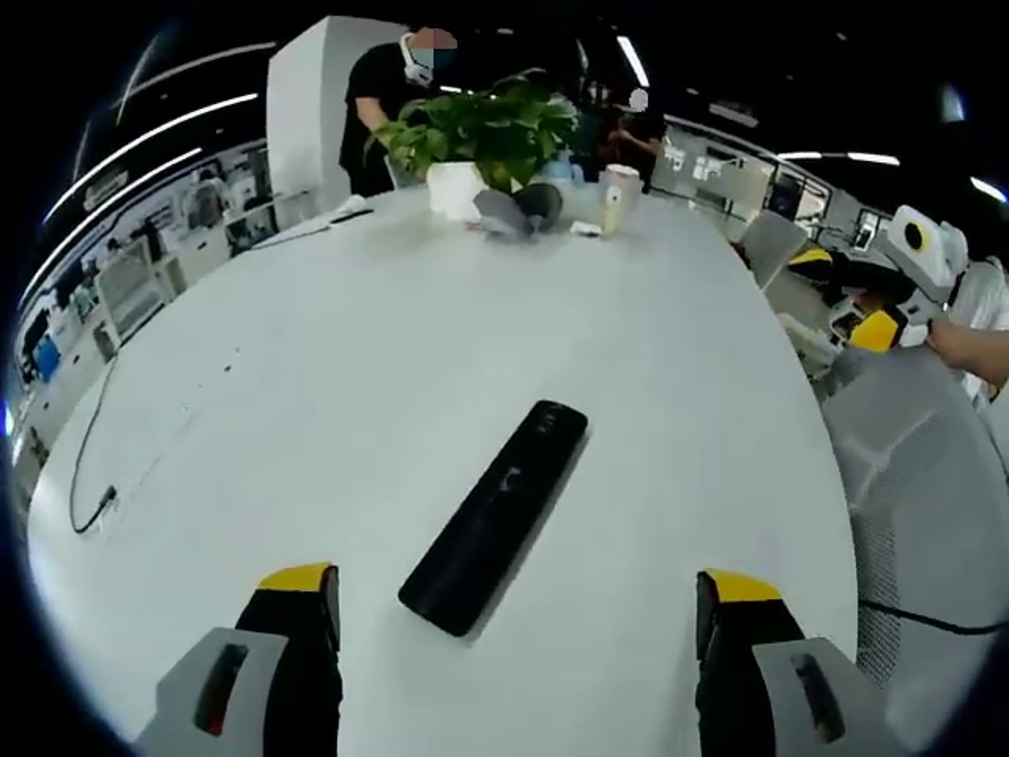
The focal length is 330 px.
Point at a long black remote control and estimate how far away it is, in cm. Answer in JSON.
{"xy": [497, 513], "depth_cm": 16.3}
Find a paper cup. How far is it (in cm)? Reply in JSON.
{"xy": [620, 196], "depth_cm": 48.1}
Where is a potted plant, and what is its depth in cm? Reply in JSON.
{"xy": [481, 133], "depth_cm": 39.5}
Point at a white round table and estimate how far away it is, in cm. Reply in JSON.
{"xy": [316, 361], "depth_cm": 25.7}
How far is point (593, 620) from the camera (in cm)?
13.5
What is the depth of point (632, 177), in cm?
46.8
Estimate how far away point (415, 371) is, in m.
0.253
